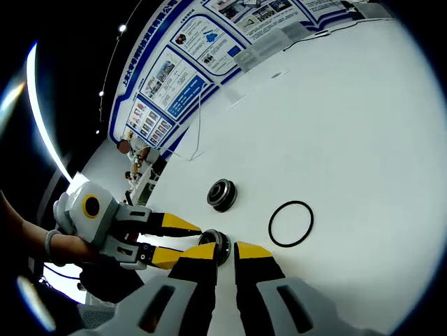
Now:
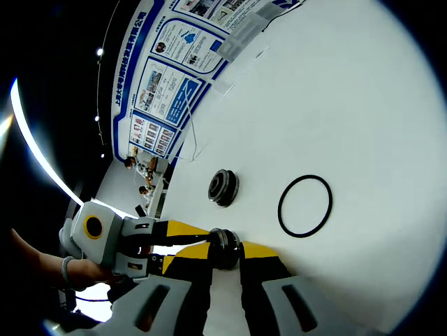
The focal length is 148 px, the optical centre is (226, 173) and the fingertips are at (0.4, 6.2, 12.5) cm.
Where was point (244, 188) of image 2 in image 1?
[240, 199]
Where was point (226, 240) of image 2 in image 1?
[221, 241]
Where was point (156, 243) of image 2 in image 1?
[148, 232]
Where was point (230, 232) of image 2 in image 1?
[224, 234]
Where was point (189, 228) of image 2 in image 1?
[182, 222]
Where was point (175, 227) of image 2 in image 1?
[170, 219]
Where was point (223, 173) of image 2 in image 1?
[225, 182]
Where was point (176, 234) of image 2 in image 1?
[170, 226]
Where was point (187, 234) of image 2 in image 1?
[180, 227]
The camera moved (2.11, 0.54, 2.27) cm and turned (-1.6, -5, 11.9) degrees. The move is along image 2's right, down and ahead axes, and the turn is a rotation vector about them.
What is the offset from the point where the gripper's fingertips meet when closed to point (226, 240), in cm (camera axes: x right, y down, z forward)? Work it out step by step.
In image 1: (221, 241)
Lens distortion: too large to triangulate
Depth by eye: about 12.2 cm
Right of the camera: about 0.0 cm
Down from the camera: about 6.0 cm
From the fingertips = (right, down, depth) - fingertips = (0.0, 6.0, 12.2) - (0.4, 6.2, 12.5) = (-0.4, -0.2, -0.3) cm
Between the fingers? yes
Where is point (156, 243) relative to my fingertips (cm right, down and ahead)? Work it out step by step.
In image 1: (148, 232)
Lens distortion: too large to triangulate
Depth by eye: about 14.4 cm
Right of the camera: about -8.0 cm
Down from the camera: about 8.1 cm
From the fingertips = (right, down, depth) - fingertips = (-8.0, 8.1, 14.4) - (0.4, 6.2, 12.5) = (-8.4, 1.9, 1.9) cm
Between the fingers? no
